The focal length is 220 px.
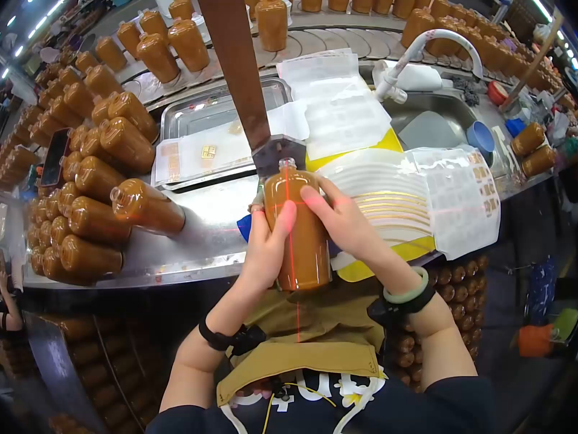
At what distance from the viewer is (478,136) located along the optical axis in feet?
1.526

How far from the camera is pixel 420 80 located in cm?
46.2

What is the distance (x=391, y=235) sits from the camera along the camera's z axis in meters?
0.420

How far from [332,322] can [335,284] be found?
116 millimetres

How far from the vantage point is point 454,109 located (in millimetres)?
701

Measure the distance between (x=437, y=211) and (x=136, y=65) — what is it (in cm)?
108.1

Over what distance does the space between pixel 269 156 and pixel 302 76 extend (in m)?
0.269

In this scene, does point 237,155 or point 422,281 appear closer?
point 422,281

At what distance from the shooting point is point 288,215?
0.919ft

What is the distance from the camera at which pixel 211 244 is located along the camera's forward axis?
0.439 meters

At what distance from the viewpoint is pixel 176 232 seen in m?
0.447

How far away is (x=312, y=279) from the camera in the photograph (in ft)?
1.002

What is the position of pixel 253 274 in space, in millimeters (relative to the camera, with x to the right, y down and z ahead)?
(-46, 73, 277)

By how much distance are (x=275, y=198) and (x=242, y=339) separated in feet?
0.752

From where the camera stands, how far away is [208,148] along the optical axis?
18.88 inches

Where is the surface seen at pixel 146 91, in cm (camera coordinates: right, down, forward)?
(-44.9, -39.3, 51.3)

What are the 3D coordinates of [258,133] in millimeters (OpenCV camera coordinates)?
(-48, -131, 328)

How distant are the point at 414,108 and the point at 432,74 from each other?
1.076ft

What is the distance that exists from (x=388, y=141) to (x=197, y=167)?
45.0cm

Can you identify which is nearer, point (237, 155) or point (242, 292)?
point (242, 292)
